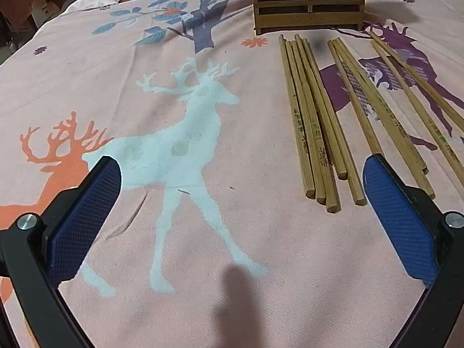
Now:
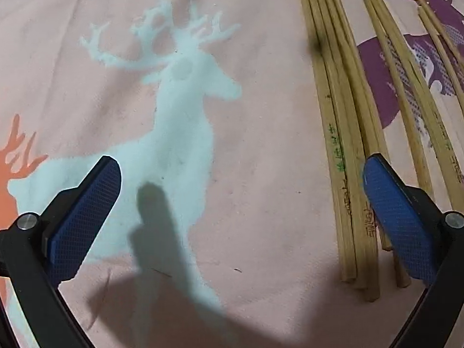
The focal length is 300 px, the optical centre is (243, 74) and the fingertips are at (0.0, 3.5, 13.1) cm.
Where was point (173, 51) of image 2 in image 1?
[197, 84]
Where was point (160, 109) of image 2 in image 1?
[188, 110]
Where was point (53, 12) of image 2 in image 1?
[116, 69]
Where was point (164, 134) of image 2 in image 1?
[190, 122]
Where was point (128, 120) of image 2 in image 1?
[168, 118]
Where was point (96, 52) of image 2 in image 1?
[148, 88]
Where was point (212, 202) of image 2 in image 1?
[218, 153]
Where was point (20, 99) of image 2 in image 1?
[94, 113]
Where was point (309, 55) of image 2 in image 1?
[284, 78]
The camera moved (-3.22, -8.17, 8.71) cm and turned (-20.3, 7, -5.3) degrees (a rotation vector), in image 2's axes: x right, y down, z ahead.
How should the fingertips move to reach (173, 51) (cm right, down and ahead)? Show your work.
Same point in image 1: (197, 84)
Lens distortion: small
Without the rotation = (197, 84) rotated by (20.3, -7, 5.3) degrees = (159, -34)
Disparity in y = -34 - 51 = -85 px
Pixels from centre = -34 - 74 = -108 px
Depth = (focal length × move down - pixels from centre × move ahead) / disparity = (300 × (-8.17) - (-108) × 8.71) / (-85) = (-2451 - (-940.68)) / (-85) = -1510.32 / (-85) = 17.8 cm
Right of the camera ≈ -4.3 cm
Down from the camera ≈ -1.4 cm
Offset = (right, down, depth) - fingertips = (-4.3, -1.4, 17.8) - (0.0, 3.5, 13.1) = (-4.3, -4.9, 4.7) cm
If I closed now, would that point be between the fingertips? no
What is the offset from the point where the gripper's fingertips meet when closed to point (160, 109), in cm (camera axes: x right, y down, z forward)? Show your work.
Same point in image 1: (188, 110)
Lens distortion: small
Without the rotation = (188, 110) rotated by (20.3, -7, 5.3) degrees = (149, -6)
Disparity in y = -6 - 109 = -115 px
Pixels from centre = -6 - 74 = -80 px
Depth = (focal length × move down - pixels from centre × move ahead) / disparity = (300 × (-8.17) - (-80) × 8.71) / (-115) = (-2451 - (-696.8)) / (-115) = -1754.2 / (-115) = 15.3 cm
Right of the camera = (x - centre x) × depth / focal length = (160 - 243) × 15.3 / 300 = -4.2 cm
Down from the camera = (y - centre y) × depth / focal length = (109 - 74) × 15.3 / 300 = 1.8 cm
Offset = (right, down, depth) - fingertips = (-4.2, 1.8, 15.3) - (0.0, 3.5, 13.1) = (-4.2, -1.7, 2.2) cm
If I closed now, would that point be between the fingertips? no
